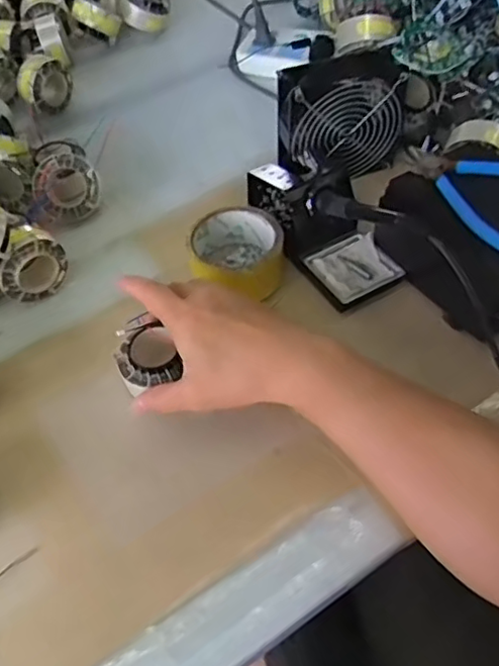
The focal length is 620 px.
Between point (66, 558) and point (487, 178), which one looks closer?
point (66, 558)

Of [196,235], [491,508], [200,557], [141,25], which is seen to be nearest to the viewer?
[491,508]

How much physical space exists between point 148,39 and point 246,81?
19.3 centimetres

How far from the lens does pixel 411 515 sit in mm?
411

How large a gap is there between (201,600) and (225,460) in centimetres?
10.3

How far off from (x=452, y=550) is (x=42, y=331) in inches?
15.35

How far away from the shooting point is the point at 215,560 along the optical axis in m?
0.426

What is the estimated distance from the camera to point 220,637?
1.308ft

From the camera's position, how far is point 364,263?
566 millimetres

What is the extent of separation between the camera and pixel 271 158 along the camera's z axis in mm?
696

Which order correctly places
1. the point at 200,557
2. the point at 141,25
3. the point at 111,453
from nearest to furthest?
1. the point at 200,557
2. the point at 111,453
3. the point at 141,25

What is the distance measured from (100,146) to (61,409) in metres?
0.315

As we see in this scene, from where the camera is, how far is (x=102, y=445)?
486 millimetres

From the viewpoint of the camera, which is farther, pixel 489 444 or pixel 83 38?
pixel 83 38

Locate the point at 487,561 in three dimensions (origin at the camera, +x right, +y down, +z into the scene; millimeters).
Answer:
(148, 143, 388)

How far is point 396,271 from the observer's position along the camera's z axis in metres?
0.560

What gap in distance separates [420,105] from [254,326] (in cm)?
36.9

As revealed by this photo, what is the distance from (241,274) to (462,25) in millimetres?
431

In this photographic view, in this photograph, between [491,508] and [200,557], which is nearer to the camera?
[491,508]

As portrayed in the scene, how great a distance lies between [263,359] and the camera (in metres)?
0.423

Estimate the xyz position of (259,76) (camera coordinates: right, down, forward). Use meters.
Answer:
(0.012, -0.331, 0.802)

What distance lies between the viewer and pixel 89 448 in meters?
0.487

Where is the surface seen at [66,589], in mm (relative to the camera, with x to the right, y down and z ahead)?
(-128, 178, 427)
